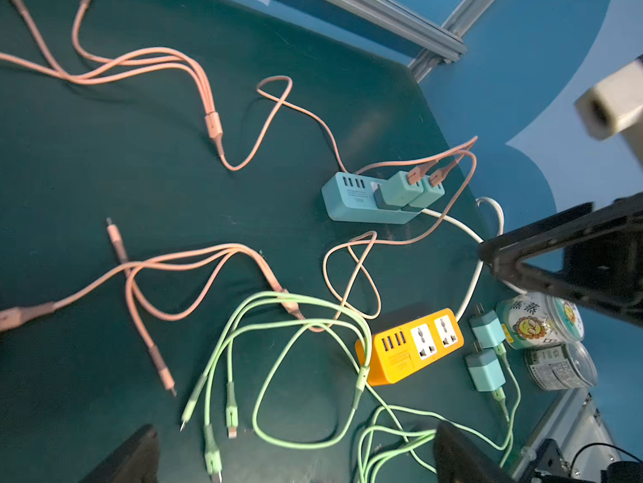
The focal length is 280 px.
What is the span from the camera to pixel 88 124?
240 mm

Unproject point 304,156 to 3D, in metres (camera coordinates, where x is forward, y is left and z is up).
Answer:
(0.384, 0.024, 0.102)

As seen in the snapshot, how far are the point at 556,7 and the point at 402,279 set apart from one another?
0.515 m

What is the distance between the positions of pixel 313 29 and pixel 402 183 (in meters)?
0.348

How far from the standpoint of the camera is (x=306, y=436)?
24.1 cm

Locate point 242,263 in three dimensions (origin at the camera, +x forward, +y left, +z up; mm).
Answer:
(271, 78, -21)

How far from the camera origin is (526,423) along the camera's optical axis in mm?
435

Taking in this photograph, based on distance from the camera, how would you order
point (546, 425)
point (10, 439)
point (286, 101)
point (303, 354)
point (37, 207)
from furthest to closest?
1. point (546, 425)
2. point (286, 101)
3. point (303, 354)
4. point (37, 207)
5. point (10, 439)

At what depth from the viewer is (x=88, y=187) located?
0.219 metres

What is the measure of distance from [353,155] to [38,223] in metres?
0.374

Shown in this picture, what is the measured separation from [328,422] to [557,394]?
1.611 ft

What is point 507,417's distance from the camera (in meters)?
0.401

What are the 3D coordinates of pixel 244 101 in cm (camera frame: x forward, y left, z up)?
(36.0, 9.7, 16.1)

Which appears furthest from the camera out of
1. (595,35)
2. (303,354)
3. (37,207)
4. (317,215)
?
(595,35)

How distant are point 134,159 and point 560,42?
0.682 meters

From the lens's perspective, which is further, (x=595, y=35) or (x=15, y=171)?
(x=595, y=35)

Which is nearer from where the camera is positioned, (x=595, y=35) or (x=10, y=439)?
(x=10, y=439)

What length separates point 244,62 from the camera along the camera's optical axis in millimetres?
389

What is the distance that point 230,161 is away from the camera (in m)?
0.311

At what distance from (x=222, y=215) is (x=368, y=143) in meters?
0.293

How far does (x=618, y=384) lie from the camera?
558 mm

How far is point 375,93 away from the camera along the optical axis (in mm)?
563

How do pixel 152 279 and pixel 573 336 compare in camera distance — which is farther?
pixel 573 336
